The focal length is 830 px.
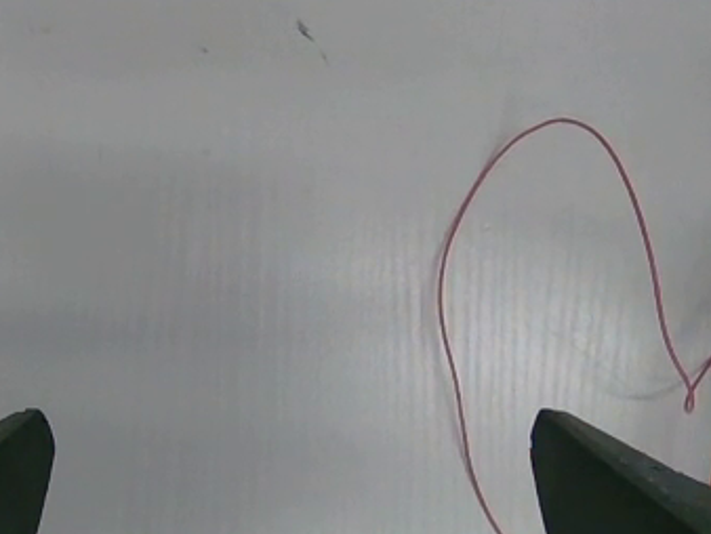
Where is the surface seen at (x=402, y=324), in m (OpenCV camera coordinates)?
(0.015, 0.019, 0.274)

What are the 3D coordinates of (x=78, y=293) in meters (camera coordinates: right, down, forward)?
(-0.091, 0.009, 0.265)

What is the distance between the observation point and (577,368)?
27.9cm

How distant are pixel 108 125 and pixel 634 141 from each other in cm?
17.3

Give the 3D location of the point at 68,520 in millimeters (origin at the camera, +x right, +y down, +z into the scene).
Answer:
(-95, 84, 262)

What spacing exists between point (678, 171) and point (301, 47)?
5.17 inches

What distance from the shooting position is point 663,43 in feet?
0.938

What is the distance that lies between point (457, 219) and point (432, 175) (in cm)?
1.7

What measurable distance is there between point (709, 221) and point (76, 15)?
0.721 feet

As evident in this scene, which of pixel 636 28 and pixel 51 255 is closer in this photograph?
pixel 51 255

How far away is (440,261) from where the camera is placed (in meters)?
0.276

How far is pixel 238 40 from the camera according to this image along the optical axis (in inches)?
10.77

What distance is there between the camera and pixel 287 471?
0.882 ft

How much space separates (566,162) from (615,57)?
38 mm

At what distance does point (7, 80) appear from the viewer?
0.266 m

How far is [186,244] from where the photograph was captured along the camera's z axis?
0.269m

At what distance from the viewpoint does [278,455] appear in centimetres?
26.9

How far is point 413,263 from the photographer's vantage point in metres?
0.276

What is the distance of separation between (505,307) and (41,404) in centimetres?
15.7
